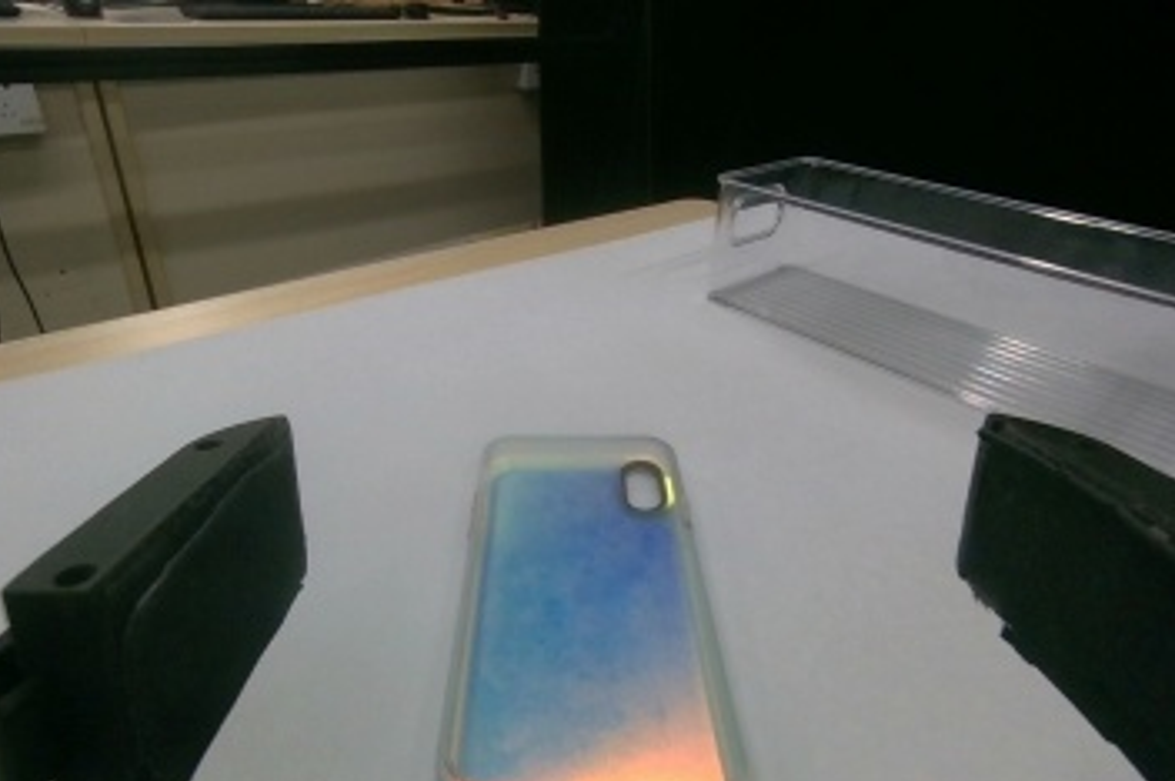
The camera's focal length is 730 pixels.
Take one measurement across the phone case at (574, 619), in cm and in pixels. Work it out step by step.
Real size ≈ 7.5 cm
Edge pixels: (462, 619), (709, 619)
Size in the image = 709 − 462 = 247 px
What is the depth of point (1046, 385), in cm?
36.1
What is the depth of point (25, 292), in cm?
117.4
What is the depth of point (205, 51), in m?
0.95
